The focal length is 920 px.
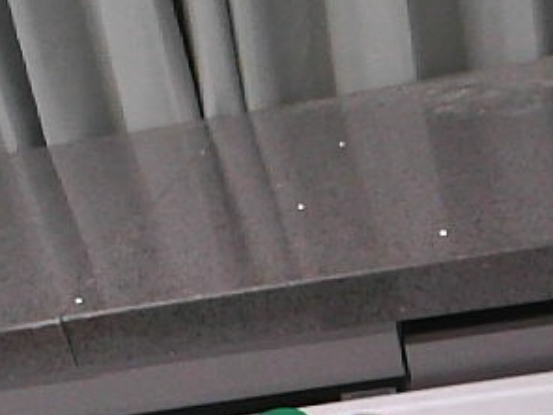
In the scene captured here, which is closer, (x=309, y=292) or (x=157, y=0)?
(x=309, y=292)

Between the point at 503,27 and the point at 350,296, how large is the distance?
699 mm

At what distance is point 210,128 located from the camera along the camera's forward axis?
1136mm

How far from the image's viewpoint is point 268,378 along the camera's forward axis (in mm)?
651

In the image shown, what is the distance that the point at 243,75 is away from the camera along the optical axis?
48.54 inches

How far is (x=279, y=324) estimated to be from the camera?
618mm

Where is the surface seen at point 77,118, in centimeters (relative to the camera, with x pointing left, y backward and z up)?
(27.3, -129.4, 12.2)

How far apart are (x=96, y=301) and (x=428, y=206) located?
0.255 metres

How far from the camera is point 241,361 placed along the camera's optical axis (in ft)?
2.126

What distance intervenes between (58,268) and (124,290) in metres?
0.101

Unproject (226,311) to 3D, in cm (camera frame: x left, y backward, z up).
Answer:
(3.3, -62.0, -7.0)

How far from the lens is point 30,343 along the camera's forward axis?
64.3 cm

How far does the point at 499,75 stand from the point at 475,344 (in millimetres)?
537

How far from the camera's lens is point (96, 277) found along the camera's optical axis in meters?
0.702

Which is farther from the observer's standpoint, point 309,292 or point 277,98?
point 277,98

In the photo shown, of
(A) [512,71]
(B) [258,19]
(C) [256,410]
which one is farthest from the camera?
(B) [258,19]

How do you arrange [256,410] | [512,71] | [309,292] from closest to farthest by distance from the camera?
1. [309,292]
2. [256,410]
3. [512,71]

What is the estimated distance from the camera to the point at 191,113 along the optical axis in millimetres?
1256

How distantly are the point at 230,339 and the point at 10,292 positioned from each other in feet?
0.630

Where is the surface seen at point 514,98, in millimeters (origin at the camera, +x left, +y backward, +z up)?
(-253, -968, 116)

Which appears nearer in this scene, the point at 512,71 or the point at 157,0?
the point at 512,71

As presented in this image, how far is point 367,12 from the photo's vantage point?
120.0cm

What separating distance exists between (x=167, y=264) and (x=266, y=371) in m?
0.114
